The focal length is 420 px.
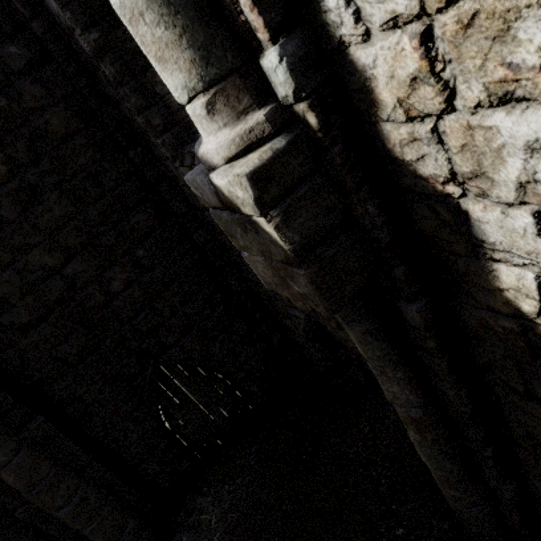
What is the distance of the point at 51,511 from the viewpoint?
6.73 meters

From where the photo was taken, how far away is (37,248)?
249 inches

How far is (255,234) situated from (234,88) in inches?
37.7

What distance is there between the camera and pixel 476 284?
110 inches

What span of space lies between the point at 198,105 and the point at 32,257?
496cm

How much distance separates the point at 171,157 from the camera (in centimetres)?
581

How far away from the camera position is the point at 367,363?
19.4ft

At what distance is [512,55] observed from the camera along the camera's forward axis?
1588 mm

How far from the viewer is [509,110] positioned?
1757 millimetres

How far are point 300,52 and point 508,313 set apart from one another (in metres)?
2.03

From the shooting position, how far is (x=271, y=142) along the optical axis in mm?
2518

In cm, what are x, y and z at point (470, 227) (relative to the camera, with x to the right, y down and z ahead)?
(113, -25, 245)

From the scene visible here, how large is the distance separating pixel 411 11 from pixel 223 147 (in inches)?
49.9

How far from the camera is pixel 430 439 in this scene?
14.2 ft

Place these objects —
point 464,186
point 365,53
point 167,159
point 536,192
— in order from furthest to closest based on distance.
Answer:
point 167,159 → point 464,186 → point 365,53 → point 536,192

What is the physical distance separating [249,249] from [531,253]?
6.13 ft

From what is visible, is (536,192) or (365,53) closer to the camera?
(536,192)

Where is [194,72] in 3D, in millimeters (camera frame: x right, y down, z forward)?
(-445, -1154, 2416)

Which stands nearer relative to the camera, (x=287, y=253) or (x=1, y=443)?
(x=287, y=253)

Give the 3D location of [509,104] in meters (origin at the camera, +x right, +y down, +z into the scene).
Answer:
(0.97, -0.68, 1.74)

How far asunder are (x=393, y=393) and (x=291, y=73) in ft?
10.2

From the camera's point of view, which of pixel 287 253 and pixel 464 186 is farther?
pixel 287 253

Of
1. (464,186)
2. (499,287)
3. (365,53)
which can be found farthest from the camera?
(499,287)
